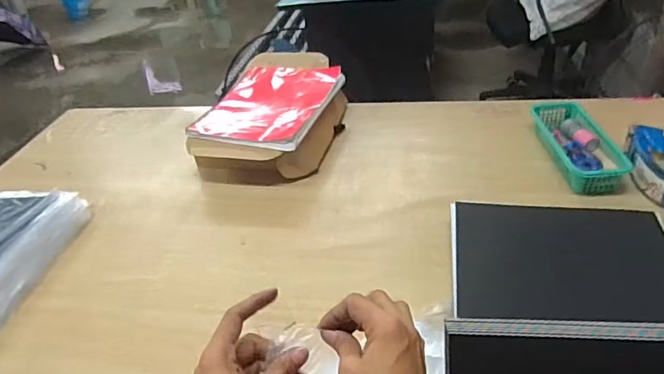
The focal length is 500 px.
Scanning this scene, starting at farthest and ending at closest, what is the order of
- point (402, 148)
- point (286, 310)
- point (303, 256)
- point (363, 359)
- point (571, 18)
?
1. point (571, 18)
2. point (402, 148)
3. point (303, 256)
4. point (286, 310)
5. point (363, 359)

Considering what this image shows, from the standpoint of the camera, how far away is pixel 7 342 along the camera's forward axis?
0.659 meters

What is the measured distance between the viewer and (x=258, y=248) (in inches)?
30.03

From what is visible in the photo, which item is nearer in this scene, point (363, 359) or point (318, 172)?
point (363, 359)

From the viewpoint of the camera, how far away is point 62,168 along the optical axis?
1.055m

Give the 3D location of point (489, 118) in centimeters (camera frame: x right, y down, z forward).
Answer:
(32.2, -14.0, 103.0)

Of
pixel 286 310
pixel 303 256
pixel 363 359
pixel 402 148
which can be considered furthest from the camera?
pixel 402 148

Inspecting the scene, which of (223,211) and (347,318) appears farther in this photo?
(223,211)

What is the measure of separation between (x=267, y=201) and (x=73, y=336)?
0.360 meters

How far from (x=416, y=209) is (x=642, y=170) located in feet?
1.165

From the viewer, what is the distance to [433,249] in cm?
70.5

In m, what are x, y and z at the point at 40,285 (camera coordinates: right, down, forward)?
(-0.436, 0.147, 0.737)

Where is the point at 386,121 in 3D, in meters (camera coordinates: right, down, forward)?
(0.116, -0.139, 1.066)

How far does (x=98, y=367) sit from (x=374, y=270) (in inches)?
14.86

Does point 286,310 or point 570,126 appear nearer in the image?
point 286,310

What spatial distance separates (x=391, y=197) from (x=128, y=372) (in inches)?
18.22

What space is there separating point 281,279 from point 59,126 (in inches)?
33.40

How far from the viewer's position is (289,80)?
1114mm

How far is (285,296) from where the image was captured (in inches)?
26.65

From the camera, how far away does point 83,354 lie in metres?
0.630

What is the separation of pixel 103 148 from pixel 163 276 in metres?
0.511

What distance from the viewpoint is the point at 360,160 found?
3.090 feet

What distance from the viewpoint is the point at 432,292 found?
64.2 centimetres
